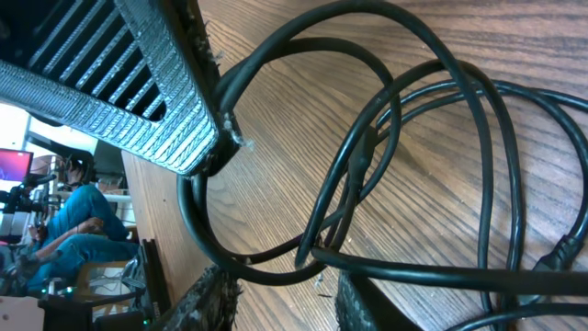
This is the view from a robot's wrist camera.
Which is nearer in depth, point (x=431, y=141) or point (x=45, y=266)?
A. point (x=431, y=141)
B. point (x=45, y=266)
A
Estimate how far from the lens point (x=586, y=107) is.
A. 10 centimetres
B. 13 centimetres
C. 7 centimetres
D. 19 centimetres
B
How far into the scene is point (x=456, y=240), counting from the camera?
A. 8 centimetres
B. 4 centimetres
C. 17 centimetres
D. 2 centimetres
C
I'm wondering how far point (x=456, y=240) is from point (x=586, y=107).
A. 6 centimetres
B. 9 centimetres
B
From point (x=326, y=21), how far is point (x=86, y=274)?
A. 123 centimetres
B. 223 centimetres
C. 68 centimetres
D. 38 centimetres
B
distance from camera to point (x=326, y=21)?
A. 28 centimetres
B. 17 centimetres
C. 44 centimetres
A
